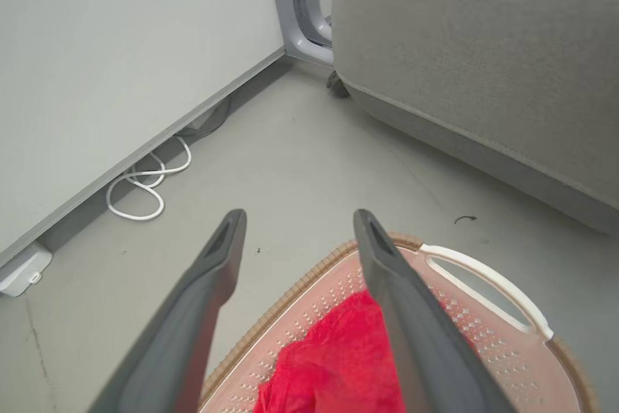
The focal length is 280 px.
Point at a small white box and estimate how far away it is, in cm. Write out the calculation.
Pixel: (19, 270)
Edge pixels: (13, 259), (33, 283)
Apparent size = √((33 - 13)² + (283 - 259)²) = 31 px
True size ≈ 5.5 cm
Distance from the camera = focal length · true size / apparent size = 280 · 5.5 / 31 = 49.7 cm
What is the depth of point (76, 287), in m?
0.470
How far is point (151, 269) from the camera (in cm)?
46.7
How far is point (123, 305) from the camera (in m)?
0.439
